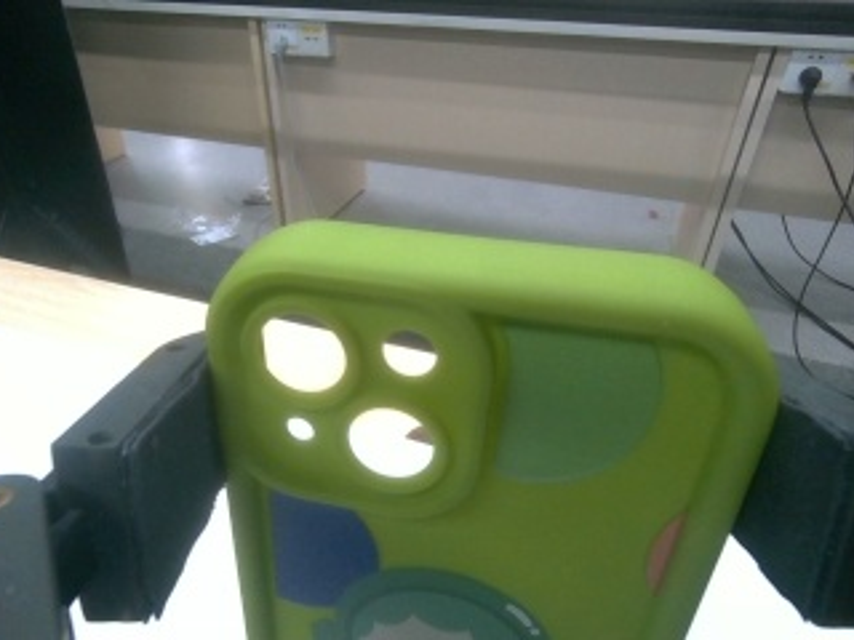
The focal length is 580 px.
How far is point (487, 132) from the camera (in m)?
1.499
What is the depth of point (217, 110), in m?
1.706
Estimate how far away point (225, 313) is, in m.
0.082
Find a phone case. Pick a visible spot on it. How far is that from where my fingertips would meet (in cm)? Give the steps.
Where the fingertips would meet: at (445, 365), depth ≈ 11.2 cm
Phone case: at (497, 398), depth ≈ 8.1 cm
Forward = object depth - fingertip depth = 8.1 - 11.2 = -3.1 cm
Right of the fingertips ≈ 0.5 cm
Down from the fingertips ≈ 0.2 cm
Straight-line distance = √(forward² + right² + down²) = √((-3.1)² + 0.5² + 0.2²) = 3.1 cm
